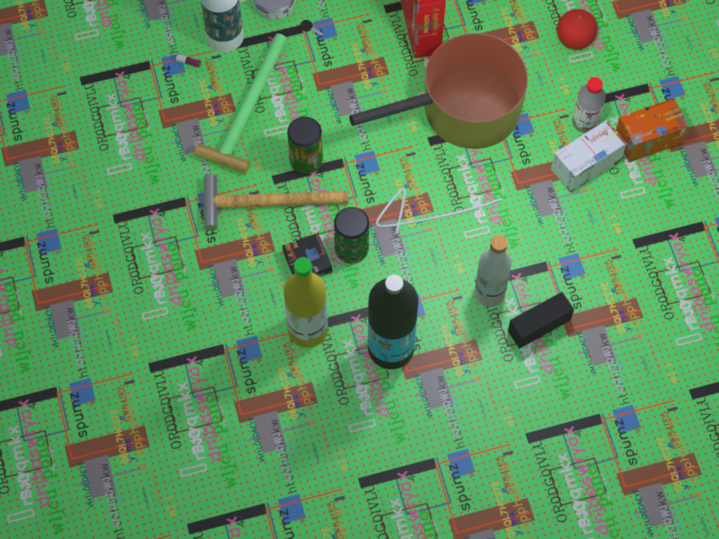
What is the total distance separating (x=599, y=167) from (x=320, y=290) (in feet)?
2.14

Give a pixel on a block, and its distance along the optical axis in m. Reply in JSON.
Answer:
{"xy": [541, 320], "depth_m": 3.062}

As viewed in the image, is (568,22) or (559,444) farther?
(568,22)

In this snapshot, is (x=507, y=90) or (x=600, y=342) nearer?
(x=600, y=342)

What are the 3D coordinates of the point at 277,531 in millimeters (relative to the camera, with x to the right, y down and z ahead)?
(-147, 471, 2961)

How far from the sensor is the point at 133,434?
3034 millimetres

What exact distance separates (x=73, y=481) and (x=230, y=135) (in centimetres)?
74.7

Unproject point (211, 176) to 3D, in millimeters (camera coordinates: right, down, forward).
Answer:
(-288, -181, 3216)

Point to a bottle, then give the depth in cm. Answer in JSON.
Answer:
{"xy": [305, 306], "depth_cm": 292.4}

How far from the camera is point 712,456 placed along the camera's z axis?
301.7 cm

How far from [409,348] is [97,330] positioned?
1.948ft

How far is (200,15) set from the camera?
3.39 metres

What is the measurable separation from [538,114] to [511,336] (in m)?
0.48

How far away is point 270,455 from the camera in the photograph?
3017 millimetres

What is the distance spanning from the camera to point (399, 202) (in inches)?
126.88

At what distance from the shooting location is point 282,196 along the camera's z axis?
3199mm

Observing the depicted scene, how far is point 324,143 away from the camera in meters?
3.27

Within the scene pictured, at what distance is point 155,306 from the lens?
3.13m
